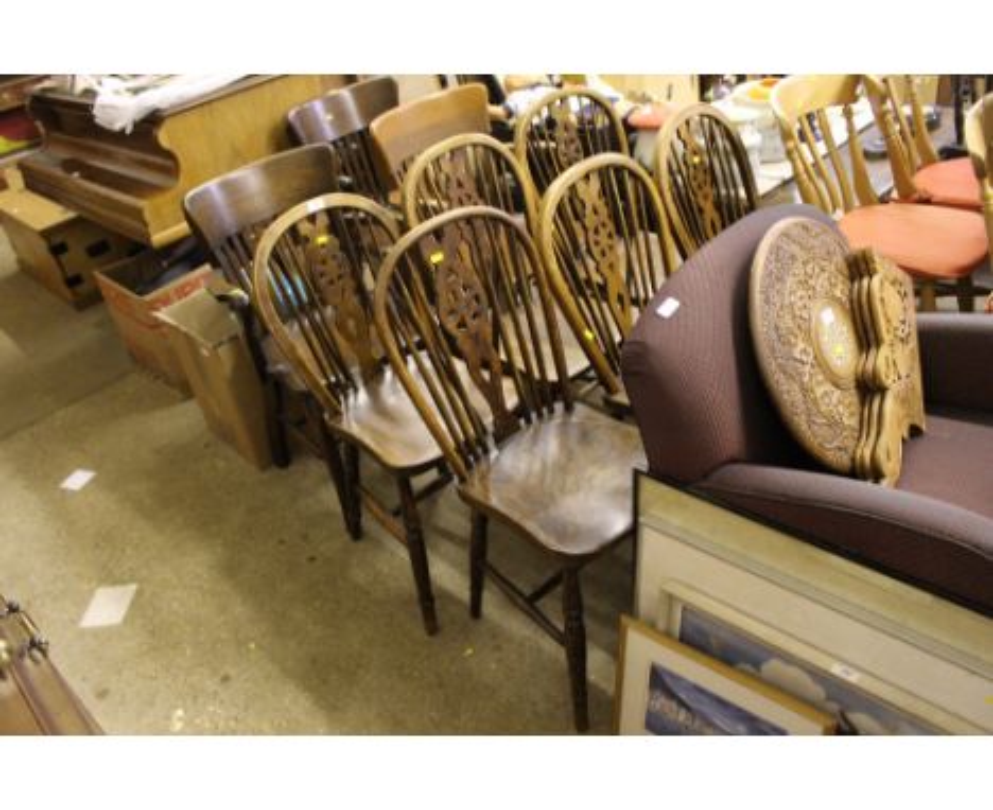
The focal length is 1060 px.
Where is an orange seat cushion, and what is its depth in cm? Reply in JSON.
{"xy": [949, 183], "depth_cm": 304.8}
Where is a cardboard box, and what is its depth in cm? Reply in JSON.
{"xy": [221, 372], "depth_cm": 283.6}
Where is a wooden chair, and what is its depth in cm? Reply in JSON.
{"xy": [491, 433], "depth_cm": 232.3}
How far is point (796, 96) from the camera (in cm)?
284.1
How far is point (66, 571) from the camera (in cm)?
277.1
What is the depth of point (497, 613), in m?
2.532
